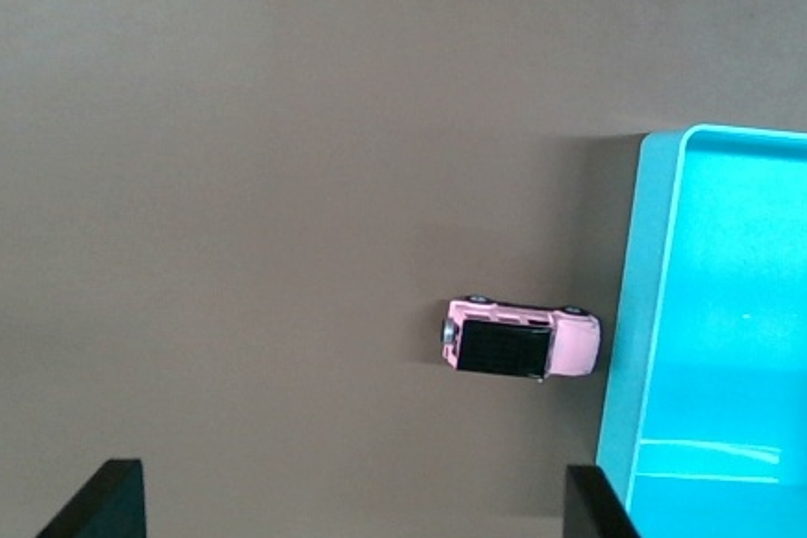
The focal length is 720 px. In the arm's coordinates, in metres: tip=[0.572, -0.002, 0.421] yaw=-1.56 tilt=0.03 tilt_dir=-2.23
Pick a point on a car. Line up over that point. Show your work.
Car: pixel (487, 335)
Where the gripper would land: (375, 220)
Gap right in the picture ≈ 0.085 m
Gap up in the picture ≈ -0.086 m
Picture right, in the arm's axes = (cos(yaw), sin(yaw)) = (cos(-1.56), sin(-1.56)) = (0.011, -1.000)
Picture up, in the arm's axes = (-sin(yaw), cos(yaw)) = (1.000, 0.011)
Move = gap right × picture right + gap up × picture up = 0.085 × (0.011, -1.000) + (-0.086) × (1.000, 0.011) = (-0.085, -0.086) m
Goal = tip + move = (0.572, -0.002) + (-0.085, -0.086) = (0.487, -0.088) m
Length of the move = √((-0.085)² + (-0.086)²) = 0.121 m
Already lined up (within 0.02 m)? 0.121 ≥ 0.02, so no
